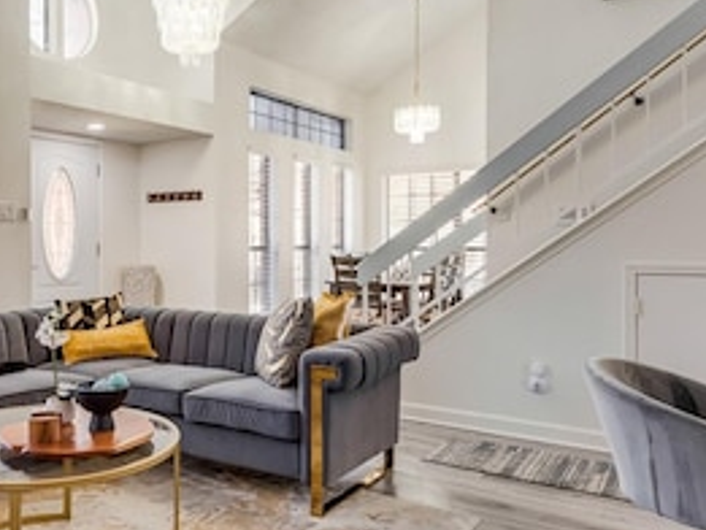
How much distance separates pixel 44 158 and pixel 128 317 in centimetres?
248

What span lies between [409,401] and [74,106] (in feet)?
11.0

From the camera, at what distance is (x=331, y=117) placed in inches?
375

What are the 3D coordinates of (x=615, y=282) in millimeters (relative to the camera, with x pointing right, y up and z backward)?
(1409, -90, -4586)

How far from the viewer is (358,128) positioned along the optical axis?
10059 millimetres

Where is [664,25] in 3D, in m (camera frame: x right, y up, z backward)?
(1.94, 1.58, -5.30)

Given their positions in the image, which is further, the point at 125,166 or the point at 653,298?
the point at 125,166

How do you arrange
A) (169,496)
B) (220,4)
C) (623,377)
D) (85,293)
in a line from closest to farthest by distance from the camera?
(623,377) → (169,496) → (220,4) → (85,293)

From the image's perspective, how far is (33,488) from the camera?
2073 millimetres

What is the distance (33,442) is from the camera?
2.35 metres

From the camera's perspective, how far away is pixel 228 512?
323cm

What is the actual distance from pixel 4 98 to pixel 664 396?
423 centimetres

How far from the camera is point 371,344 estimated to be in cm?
358

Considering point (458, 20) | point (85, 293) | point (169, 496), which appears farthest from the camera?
point (458, 20)

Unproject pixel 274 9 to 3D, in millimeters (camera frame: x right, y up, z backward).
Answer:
(-799, 2454, -6908)

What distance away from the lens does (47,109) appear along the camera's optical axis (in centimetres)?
541

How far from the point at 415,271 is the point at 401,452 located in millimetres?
1625

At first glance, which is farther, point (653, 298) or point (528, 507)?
point (653, 298)

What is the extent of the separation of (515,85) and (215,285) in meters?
3.23

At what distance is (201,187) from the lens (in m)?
7.02

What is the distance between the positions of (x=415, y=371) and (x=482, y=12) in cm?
582

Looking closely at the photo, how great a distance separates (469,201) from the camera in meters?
5.33
